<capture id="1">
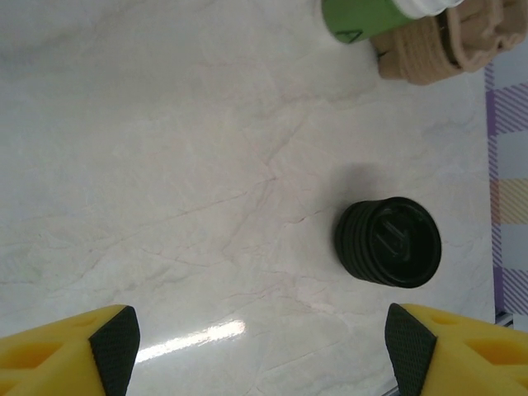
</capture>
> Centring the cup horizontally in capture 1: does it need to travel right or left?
left
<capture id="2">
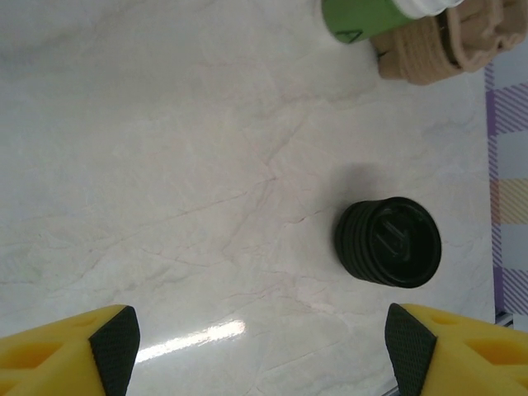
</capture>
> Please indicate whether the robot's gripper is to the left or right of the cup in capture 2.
left
